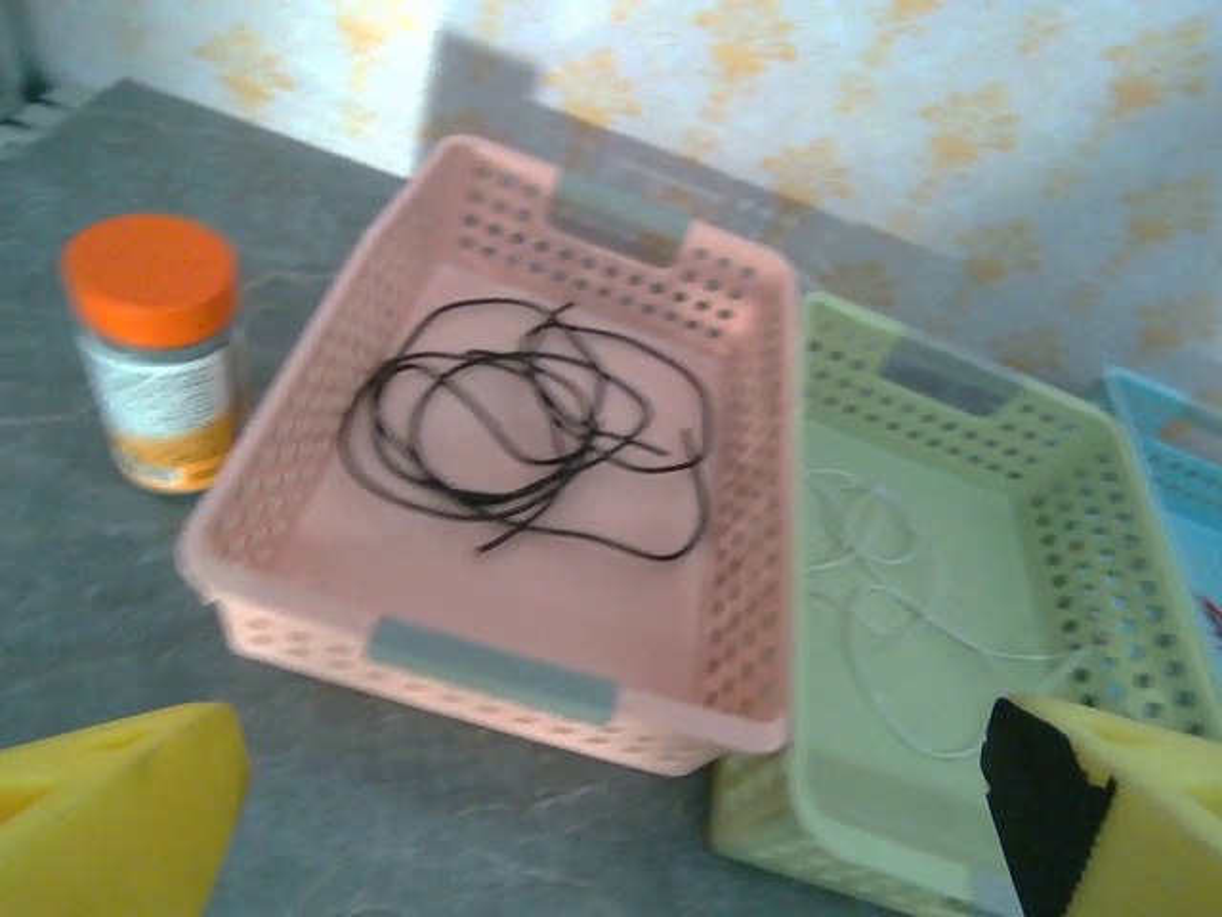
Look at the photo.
<question>nearer the camera? the blue basket seen at [1156, 411] or the pink basket seen at [596, 650]</question>
<answer>The pink basket.</answer>
<question>Not the length, the width: how wide is the pink basket seen at [596, 650] in mm?</question>
<answer>209mm.</answer>
<question>If you stretched a string from the pink basket seen at [596, 650] straight to the blue basket seen at [1156, 411], how long would it be in mm?</question>
<answer>414mm.</answer>
<question>If I'm looking through this camera, how far away is the green basket seen at [1041, 554] in mm?</question>
<answer>449mm.</answer>
